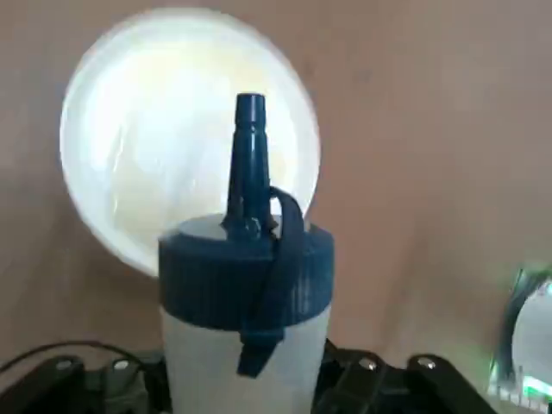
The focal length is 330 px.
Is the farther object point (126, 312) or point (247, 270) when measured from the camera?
point (126, 312)

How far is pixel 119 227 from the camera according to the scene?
0.708 feet

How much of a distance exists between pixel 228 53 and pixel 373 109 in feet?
0.551

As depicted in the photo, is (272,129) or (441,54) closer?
(272,129)

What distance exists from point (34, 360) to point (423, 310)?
38.4 centimetres

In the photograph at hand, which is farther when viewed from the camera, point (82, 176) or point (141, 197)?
point (141, 197)

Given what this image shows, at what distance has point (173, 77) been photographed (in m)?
0.227

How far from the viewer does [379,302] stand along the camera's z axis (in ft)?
1.190

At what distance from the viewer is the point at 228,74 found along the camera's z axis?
245 mm

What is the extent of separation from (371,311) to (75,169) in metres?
0.303

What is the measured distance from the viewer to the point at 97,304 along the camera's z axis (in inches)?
8.83

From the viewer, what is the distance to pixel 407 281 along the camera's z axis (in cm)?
38.3

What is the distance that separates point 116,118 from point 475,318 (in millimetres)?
502

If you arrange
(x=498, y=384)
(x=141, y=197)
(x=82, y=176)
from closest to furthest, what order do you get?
(x=82, y=176) < (x=141, y=197) < (x=498, y=384)

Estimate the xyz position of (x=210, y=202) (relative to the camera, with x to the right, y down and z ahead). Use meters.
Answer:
(-0.052, -0.006, 0.252)

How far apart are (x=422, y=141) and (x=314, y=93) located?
6.16 inches

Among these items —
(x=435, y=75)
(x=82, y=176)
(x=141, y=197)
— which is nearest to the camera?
(x=82, y=176)

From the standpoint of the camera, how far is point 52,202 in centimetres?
20.8

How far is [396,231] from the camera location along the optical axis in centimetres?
36.9

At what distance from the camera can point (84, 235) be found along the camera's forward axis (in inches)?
8.59

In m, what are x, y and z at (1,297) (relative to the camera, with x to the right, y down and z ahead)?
(-0.166, 0.052, 0.198)

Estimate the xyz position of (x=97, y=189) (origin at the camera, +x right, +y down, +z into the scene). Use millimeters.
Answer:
(-112, -13, 206)

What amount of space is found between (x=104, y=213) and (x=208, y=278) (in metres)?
0.157
